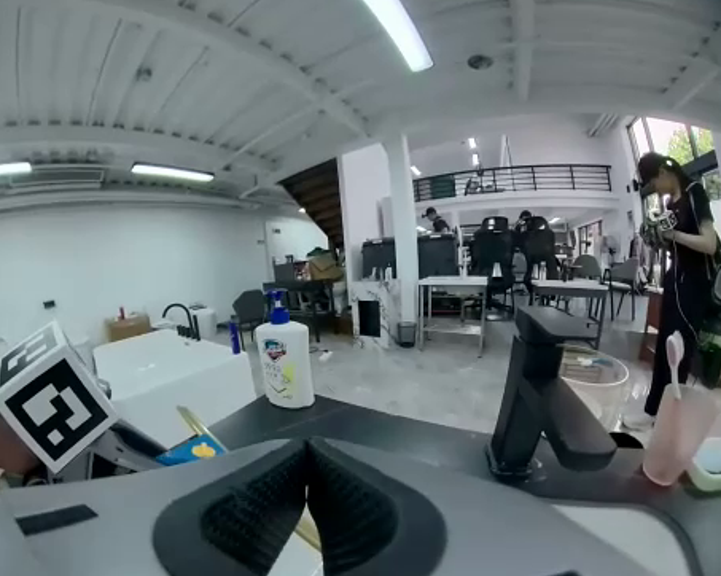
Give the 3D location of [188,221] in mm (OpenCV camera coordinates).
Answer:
(-3361, -1443, 4029)

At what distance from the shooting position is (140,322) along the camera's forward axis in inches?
101.27

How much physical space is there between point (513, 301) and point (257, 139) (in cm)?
395.4

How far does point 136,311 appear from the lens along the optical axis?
3.127 m

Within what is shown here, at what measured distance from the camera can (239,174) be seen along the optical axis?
3.855m

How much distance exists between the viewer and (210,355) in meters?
1.230

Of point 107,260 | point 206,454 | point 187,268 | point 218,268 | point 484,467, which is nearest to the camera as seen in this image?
point 206,454

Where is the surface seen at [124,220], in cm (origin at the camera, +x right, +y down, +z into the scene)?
(-402.1, -136.8, 296.9)

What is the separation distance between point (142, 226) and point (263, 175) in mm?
2443

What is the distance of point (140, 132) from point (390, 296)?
3745 mm

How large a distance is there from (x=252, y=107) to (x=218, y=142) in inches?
36.24

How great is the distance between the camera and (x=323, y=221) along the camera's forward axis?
5.232m

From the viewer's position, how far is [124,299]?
9.714ft

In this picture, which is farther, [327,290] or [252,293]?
[327,290]

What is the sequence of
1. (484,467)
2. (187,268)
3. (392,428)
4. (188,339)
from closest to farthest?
1. (484,467)
2. (392,428)
3. (188,339)
4. (187,268)

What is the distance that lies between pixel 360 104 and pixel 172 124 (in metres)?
2.331

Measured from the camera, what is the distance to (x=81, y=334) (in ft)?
7.389

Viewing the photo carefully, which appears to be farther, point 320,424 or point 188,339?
point 188,339

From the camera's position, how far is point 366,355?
285.4cm

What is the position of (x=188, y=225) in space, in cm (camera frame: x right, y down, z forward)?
(-336.7, -137.9, 403.8)

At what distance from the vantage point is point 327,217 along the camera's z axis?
5.150 meters

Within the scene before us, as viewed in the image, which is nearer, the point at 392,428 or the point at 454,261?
the point at 392,428

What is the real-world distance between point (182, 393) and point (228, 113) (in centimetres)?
309.8
